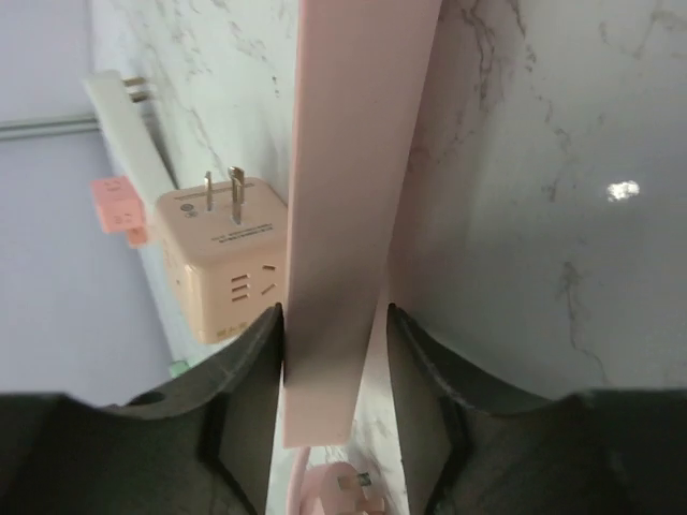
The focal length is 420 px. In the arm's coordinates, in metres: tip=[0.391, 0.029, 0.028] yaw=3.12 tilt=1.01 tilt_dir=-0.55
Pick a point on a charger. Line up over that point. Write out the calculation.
Charger: pixel (220, 231)
Spot straight below the gripper: (382, 298)
Error right in the picture ≈ -0.065 m
Error up in the picture ≈ 0.016 m
Picture right, in the arm's axes = (cos(yaw), sin(yaw)) = (cos(3.12), sin(3.12)) = (-1.000, 0.022)
Picture up, in the arm's axes = (-sin(yaw), cos(yaw)) = (-0.022, -1.000)
Move = error right · picture right + error up · picture up = -0.065 · (-1.000, 0.022) + 0.016 · (-0.022, -1.000) = (0.065, -0.017) m
Goal = tip + move = (0.391, 0.029) + (0.065, -0.017) = (0.456, 0.012) m
Length of the move = √(0.065² + (-0.017)²) = 0.067 m
Lined up before the move (within 0.02 m)? 0.067 ≥ 0.02, so no
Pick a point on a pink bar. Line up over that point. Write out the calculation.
Pink bar: pixel (363, 48)
Spot straight below the gripper: (382, 298)
Error right in the picture ≈ 0.029 m (as if seen from straight overhead; perspective puts the point's pixel left of the landing spot)
Error up in the picture ≈ 0.084 m
Picture right, in the arm's axes = (cos(yaw), sin(yaw)) = (cos(3.12), sin(3.12)) = (-1.000, 0.022)
Picture up, in the arm's axes = (-sin(yaw), cos(yaw)) = (-0.022, -1.000)
Move = error right · picture right + error up · picture up = 0.029 · (-1.000, 0.022) + 0.084 · (-0.022, -1.000) = (-0.031, -0.083) m
Goal = tip + move = (0.391, 0.029) + (-0.031, -0.083) = (0.360, -0.054) m
Length of the move = √((-0.031)² + (-0.083)²) = 0.089 m
Lined up before the move (within 0.02 m)? 0.089 ≥ 0.02, so no
